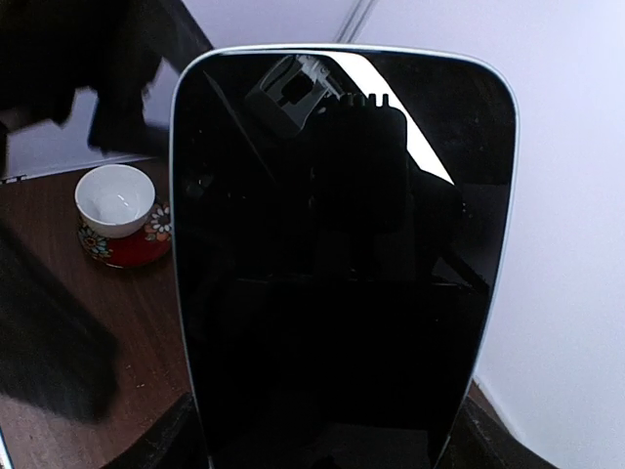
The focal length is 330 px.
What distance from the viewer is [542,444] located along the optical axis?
0.475 meters

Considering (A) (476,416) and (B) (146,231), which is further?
(B) (146,231)

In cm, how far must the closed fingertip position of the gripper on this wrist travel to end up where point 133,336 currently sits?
36.3

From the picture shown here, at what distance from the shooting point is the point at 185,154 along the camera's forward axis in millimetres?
64

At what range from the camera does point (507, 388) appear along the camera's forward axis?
53.3 cm

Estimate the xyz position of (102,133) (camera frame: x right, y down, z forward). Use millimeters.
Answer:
(-85, -39, 108)

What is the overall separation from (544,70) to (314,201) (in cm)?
56.3

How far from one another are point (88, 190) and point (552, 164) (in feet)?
2.309

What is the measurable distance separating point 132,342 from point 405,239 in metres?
0.405

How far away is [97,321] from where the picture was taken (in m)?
0.344

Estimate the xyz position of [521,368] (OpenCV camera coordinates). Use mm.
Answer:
(389, 259, 511)

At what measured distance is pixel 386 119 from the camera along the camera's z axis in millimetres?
59

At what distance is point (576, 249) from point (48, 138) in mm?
893

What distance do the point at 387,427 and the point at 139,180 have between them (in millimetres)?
475

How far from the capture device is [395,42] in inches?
23.16

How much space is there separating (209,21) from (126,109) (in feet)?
1.607

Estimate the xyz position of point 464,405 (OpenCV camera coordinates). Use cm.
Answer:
(3.9, 4.6, 7.3)

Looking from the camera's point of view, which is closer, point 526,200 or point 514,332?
point 526,200

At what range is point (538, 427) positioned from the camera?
48.4 cm

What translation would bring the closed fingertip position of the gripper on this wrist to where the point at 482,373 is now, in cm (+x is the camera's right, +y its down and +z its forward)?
(33.2, 23.0, 47.9)

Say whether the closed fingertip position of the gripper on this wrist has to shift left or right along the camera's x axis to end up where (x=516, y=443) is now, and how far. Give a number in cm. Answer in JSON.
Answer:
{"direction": "right", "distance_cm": 4.4}

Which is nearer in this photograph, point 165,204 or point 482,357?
point 165,204

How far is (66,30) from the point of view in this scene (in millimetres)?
69

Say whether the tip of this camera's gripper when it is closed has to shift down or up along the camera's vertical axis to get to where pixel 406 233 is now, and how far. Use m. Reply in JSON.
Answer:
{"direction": "up", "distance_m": 0.054}

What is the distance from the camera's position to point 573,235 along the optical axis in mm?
423
